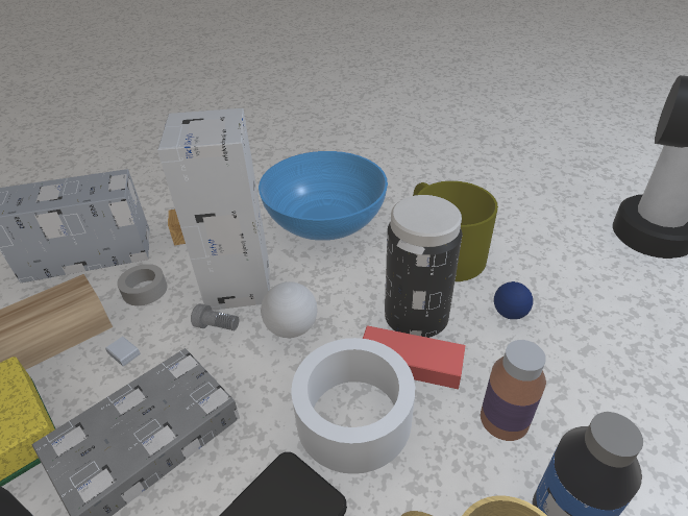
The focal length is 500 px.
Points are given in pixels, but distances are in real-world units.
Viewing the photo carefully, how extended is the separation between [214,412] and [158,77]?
88.3cm

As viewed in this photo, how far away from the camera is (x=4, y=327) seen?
47.7 cm

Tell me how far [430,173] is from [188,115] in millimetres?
396

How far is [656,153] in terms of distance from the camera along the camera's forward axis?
0.783 m

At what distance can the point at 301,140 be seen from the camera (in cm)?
84.6

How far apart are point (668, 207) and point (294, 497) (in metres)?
0.515

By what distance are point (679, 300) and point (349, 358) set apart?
14.90 inches

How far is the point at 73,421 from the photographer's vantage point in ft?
1.373

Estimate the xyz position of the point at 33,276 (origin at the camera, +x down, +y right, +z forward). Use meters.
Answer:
(0.022, -0.359, 0.591)

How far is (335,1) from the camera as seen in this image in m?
1.533

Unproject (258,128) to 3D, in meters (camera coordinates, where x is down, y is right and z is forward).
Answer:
(-0.228, -0.151, 0.883)

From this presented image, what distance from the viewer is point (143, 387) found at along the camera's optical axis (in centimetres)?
44.2

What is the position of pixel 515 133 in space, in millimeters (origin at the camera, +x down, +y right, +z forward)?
(-213, 295, 846)

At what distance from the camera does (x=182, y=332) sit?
527 millimetres

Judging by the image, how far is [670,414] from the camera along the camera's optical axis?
0.434 meters

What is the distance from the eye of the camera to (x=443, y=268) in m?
0.444
